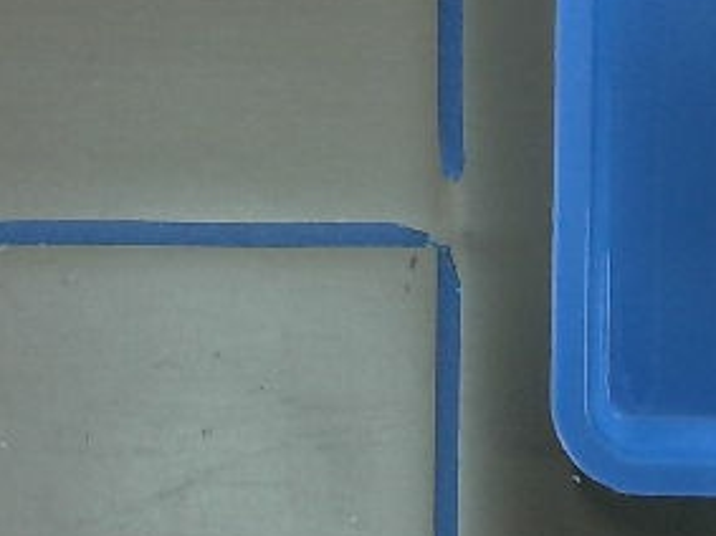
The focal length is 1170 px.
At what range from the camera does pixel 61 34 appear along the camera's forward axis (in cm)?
50.4

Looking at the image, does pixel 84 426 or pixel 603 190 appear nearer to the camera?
pixel 603 190

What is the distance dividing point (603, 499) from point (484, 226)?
12.7 centimetres

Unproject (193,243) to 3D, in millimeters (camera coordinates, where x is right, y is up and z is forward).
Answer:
(-69, 11, 507)

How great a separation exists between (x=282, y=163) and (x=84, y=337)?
4.45 inches

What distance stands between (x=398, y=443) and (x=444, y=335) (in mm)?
51

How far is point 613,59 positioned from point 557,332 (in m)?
0.116

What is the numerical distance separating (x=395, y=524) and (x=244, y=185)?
0.158 metres

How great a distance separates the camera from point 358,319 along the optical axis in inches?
19.75

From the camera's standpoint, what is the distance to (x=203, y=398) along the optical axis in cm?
51.3

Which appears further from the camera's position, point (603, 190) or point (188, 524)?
point (188, 524)

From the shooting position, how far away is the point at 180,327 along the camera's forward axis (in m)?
0.511

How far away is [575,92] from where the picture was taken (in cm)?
44.7

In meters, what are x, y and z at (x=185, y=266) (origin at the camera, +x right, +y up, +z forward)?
(-0.072, 0.001, 0.508)

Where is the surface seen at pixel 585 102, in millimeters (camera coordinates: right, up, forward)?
(89, 64, 447)

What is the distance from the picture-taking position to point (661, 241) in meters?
0.480

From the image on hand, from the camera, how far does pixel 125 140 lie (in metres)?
0.505

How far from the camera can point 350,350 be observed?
0.504 m

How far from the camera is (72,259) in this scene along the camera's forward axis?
20.22 inches

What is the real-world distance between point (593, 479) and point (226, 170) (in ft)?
0.666
